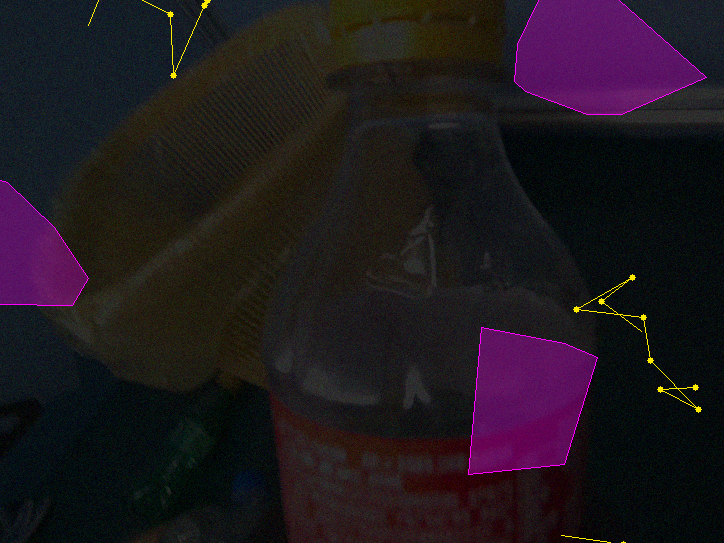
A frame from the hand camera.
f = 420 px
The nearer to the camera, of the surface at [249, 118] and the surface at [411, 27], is the surface at [411, 27].
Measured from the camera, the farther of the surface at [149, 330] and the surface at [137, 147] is the surface at [137, 147].
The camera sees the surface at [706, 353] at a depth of 32.5cm.
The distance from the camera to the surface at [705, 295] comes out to 34.5cm.
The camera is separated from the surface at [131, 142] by 40.3cm.
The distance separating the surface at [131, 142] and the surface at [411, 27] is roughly 41.0cm.
